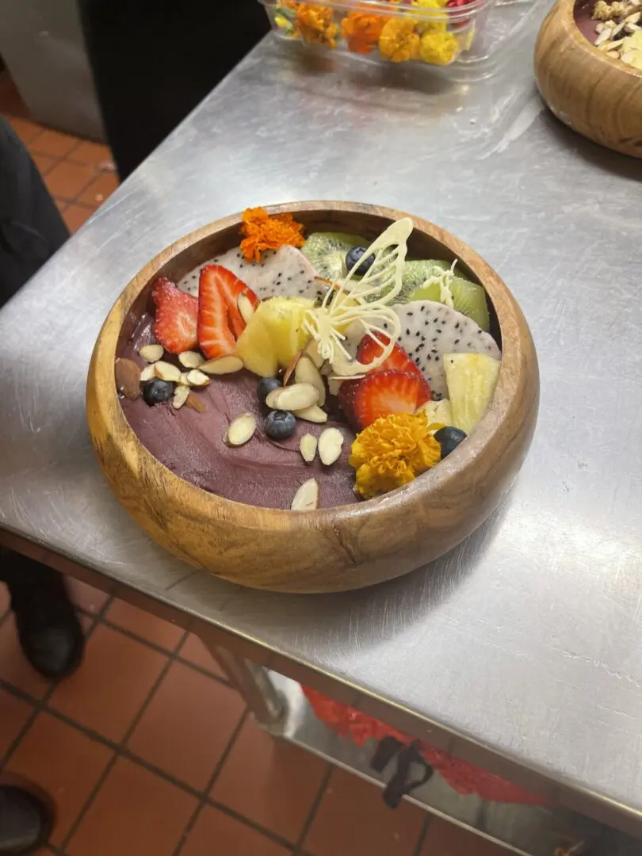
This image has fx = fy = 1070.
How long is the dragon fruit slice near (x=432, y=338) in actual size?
about 0.072 meters
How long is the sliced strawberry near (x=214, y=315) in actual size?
about 0.045 meters
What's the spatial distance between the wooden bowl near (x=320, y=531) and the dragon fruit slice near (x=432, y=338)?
about 0.123 meters
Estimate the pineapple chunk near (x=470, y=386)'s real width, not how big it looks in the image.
about 0.021 meters
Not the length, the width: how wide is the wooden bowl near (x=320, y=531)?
about 0.181 meters
